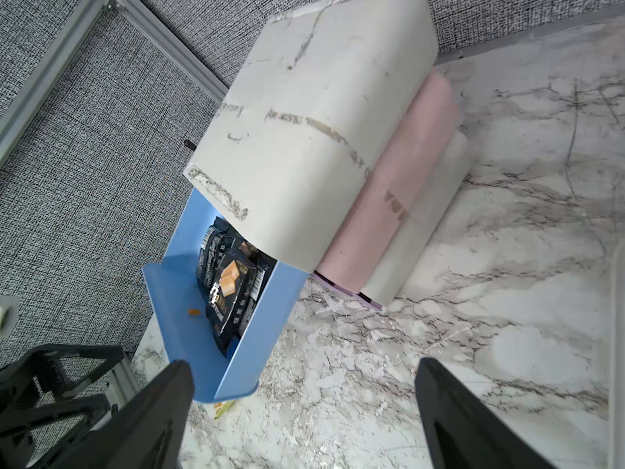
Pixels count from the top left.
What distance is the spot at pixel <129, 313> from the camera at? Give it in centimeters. 69.9 centimeters.
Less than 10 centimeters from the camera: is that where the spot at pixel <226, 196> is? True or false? False.
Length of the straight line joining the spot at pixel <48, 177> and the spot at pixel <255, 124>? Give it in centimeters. 61.1 centimeters.
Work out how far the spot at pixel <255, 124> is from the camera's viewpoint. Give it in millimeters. 217 millimeters.
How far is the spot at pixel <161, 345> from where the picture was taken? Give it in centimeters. 59.7 centimeters.
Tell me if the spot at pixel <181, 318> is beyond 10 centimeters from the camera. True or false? True.
